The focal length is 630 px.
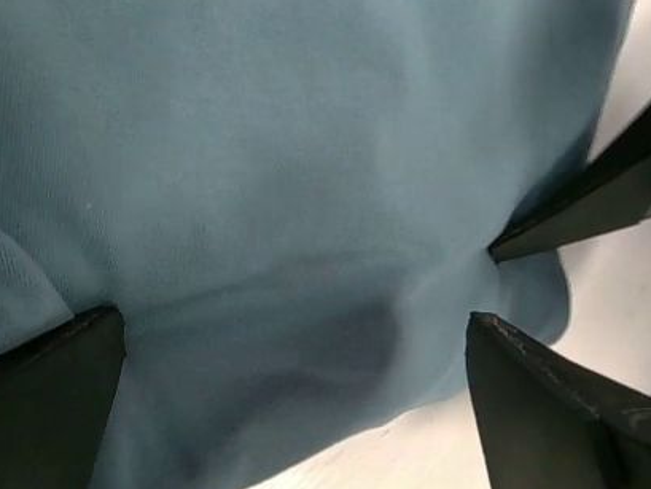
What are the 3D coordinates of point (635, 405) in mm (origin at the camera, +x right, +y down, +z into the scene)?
(44, 23, 89)

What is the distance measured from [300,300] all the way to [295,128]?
5.4cm

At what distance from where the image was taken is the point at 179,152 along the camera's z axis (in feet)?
0.469

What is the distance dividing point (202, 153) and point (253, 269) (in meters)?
0.039

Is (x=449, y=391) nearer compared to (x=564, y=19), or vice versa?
(x=564, y=19)

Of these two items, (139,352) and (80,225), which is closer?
(80,225)

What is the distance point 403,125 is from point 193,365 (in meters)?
0.093

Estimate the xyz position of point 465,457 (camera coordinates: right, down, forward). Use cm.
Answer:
(6.6, 10.0, 29.2)

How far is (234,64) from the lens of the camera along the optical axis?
0.481 feet

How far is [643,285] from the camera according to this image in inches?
14.36

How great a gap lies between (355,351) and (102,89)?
11.5 centimetres

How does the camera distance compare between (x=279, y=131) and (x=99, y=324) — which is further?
(x=279, y=131)

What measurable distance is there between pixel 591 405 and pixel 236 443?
115mm

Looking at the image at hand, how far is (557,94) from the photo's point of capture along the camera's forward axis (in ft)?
0.775

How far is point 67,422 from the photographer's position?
0.119 m

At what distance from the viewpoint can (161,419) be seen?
16.6 cm

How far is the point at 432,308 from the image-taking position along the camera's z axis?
224mm

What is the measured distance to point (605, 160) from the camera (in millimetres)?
222

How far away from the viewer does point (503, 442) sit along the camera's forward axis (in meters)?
0.120

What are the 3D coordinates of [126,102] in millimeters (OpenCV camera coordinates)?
(-42, -30, 131)

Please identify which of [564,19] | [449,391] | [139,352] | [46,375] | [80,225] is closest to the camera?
[46,375]

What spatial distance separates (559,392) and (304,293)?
10.4cm

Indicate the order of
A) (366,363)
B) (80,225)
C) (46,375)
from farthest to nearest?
(366,363) > (80,225) > (46,375)
